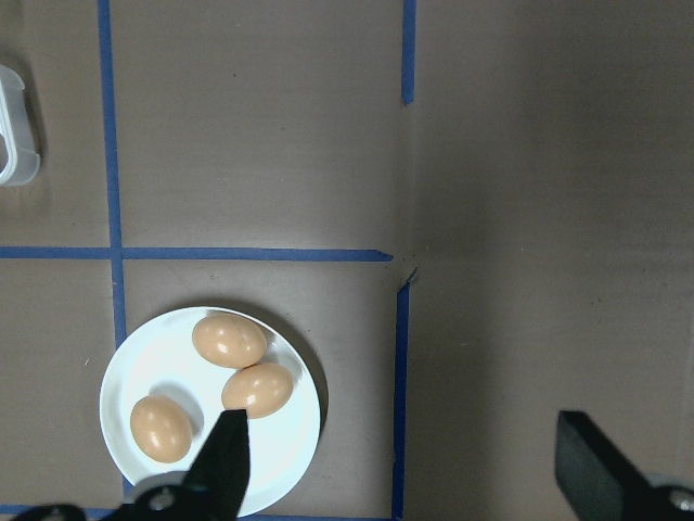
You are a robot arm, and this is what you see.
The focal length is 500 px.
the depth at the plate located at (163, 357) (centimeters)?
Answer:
42.2cm.
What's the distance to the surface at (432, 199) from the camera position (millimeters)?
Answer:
399mm.
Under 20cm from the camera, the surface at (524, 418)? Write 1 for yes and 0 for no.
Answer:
0
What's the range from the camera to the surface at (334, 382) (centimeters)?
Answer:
42.3cm.
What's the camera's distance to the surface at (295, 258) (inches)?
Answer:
16.2in.
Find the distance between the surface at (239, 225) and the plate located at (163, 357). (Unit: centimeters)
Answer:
13.0cm.
